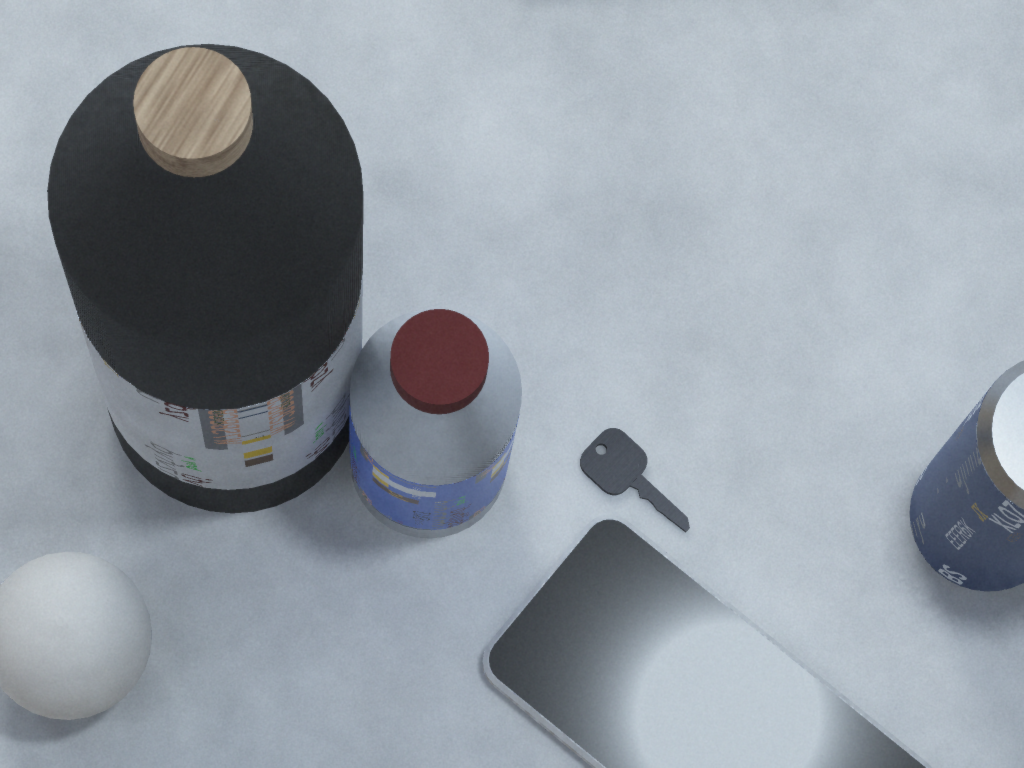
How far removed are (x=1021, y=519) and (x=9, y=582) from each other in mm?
330

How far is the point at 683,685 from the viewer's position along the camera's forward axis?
1111 mm

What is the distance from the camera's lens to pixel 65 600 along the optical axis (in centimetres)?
106.1

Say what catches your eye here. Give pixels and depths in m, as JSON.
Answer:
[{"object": "bottle", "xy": [432, 421], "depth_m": 1.006}, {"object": "key", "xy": [626, 472], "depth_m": 1.133}]

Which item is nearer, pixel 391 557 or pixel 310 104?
pixel 310 104

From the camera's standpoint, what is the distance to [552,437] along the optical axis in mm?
1138

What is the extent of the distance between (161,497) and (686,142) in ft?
0.74

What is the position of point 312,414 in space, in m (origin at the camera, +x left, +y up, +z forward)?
(0.063, -0.010, 1.027)

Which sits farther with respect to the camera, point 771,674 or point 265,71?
point 771,674

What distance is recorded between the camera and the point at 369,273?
1.15 m

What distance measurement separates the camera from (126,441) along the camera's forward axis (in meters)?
1.09

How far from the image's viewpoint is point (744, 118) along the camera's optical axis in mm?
1169

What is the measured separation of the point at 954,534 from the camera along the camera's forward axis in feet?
3.54

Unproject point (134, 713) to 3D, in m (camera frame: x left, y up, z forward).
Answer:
(0.128, -0.112, 1.108)

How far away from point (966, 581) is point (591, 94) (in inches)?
8.63

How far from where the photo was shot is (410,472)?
1028 mm

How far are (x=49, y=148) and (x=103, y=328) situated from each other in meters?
0.24

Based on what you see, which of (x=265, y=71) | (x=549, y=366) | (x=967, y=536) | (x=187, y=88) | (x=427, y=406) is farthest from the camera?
(x=549, y=366)
